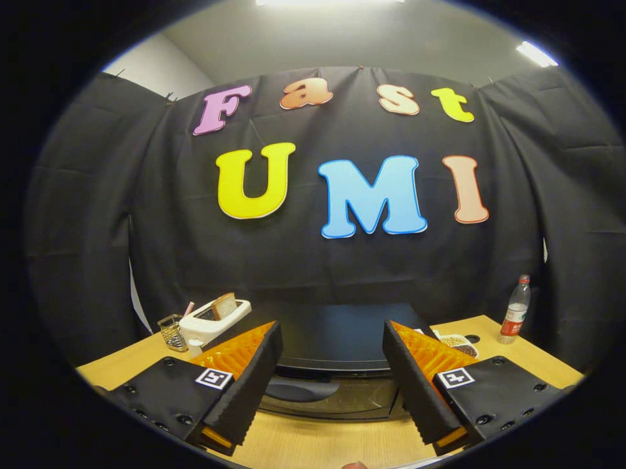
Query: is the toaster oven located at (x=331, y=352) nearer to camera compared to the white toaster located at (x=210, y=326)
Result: yes
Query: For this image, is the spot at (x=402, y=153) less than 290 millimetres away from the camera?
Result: no
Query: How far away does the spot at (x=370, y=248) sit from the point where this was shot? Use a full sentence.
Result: From the lens, the spot at (x=370, y=248) is about 63.4 centimetres away.
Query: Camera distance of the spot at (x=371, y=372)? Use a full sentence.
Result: The spot at (x=371, y=372) sits 18.0 centimetres from the camera.
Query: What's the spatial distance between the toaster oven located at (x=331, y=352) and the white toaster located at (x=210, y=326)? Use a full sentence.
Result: The segment joining the toaster oven located at (x=331, y=352) and the white toaster located at (x=210, y=326) has a length of 25.2 centimetres.
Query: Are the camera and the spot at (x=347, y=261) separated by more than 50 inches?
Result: no
